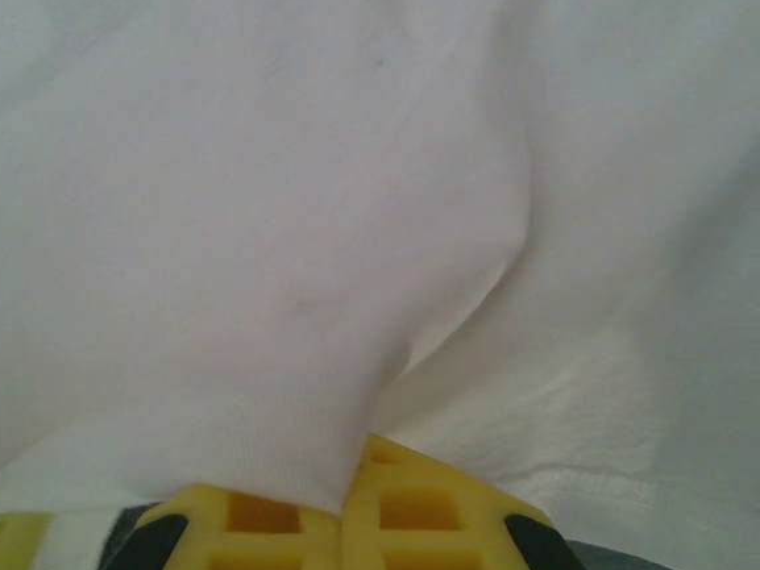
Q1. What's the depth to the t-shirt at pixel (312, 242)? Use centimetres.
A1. 15.4 cm

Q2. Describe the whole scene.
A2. White fabric with soft folds and a stitched hem fills most of the view. At the bottom edge, two yellow gripper fingers with rectangular openings and black parts meet at the cloth. A bit of a yellow, white and dark surface shows in the lower left corner.

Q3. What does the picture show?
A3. A close-up of white, creased fabric with a yellow gripper at its lower edge.

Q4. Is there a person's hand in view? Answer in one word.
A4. No

